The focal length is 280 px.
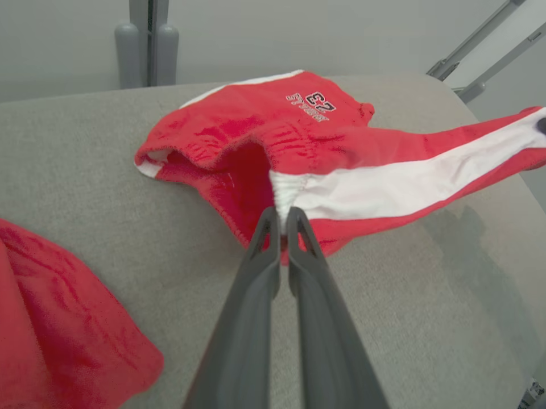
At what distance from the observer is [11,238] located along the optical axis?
171mm

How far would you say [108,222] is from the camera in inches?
8.34

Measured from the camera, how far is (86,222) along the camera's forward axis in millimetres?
207

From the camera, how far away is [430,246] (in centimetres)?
31.1

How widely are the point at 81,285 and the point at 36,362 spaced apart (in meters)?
0.047

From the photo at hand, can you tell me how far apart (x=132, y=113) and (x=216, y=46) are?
395mm

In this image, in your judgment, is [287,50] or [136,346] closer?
[136,346]

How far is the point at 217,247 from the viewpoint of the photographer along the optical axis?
22.9 cm

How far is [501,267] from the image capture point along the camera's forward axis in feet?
1.147

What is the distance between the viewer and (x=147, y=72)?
0.567 meters

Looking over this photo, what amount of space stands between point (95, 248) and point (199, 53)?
514mm

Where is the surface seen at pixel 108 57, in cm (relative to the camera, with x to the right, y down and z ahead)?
(-30.3, -27.2, 51.5)

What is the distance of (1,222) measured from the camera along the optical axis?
168mm

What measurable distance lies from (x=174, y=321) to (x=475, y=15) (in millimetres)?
1098

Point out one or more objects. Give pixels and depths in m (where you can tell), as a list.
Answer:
- red jersey (13, 317): 0.142 m
- garment (325, 170)

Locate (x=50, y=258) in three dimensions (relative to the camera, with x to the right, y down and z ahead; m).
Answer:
(-0.138, 0.034, 0.179)

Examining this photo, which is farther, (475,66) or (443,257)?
(475,66)

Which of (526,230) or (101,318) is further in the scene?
(526,230)
